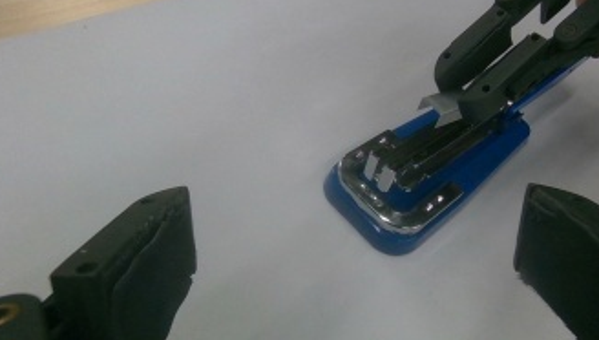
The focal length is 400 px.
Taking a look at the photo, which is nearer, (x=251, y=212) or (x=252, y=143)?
(x=251, y=212)

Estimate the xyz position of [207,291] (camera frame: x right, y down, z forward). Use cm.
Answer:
(-4.0, 5.2, 17.1)

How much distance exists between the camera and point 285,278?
177 mm

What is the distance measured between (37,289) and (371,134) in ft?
0.599

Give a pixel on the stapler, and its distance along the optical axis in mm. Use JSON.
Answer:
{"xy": [426, 181], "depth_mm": 190}

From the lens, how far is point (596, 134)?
10.09 inches

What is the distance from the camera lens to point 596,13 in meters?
0.150

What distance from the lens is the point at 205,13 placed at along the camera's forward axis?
0.303 meters

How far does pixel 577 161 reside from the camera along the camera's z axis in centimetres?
23.8

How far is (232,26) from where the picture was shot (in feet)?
0.970

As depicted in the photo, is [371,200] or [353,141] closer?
[371,200]

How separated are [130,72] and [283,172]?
0.403ft

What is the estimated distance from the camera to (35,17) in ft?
1.049

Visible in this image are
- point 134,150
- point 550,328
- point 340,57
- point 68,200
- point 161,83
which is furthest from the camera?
point 340,57

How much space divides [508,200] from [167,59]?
227 mm

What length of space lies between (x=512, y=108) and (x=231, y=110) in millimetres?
162

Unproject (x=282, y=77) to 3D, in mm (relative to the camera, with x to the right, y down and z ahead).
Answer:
(-11, -61, 264)

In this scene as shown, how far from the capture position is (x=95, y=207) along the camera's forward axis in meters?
0.193
